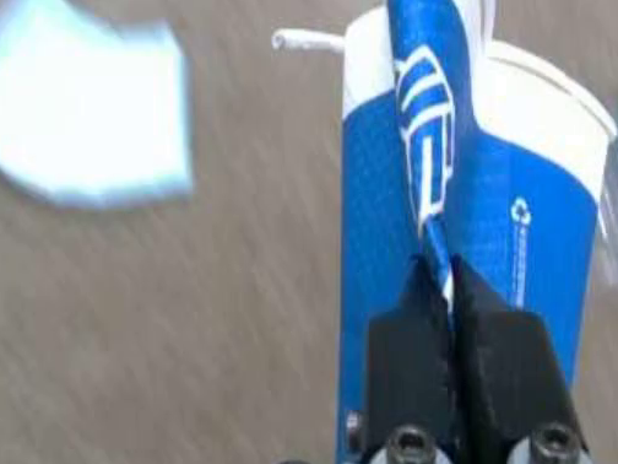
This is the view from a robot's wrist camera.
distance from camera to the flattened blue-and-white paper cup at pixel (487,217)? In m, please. 0.147 m
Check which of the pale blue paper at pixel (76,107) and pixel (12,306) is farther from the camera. the pale blue paper at pixel (76,107)
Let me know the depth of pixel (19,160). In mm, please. 371 mm
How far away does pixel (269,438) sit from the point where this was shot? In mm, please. 291 mm
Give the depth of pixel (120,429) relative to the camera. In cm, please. 30.4 cm
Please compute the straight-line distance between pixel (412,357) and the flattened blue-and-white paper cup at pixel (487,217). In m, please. 0.049 m
